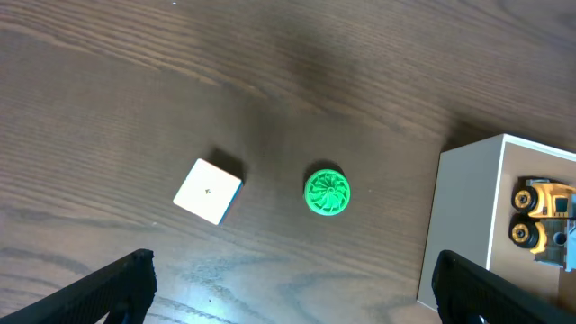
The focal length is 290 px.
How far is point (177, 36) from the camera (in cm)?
36.5
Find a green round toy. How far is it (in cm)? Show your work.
Pixel: (327, 188)
Edges: (304, 192), (350, 192)
Span in pixels = 350 - 304 = 46 px
Actual span ≈ 5.2 cm
Distance from the camera = focal length · actual span / span in pixels = 290 · 5.2 / 46 = 32.8 cm
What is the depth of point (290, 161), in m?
0.355
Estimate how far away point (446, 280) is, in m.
0.093
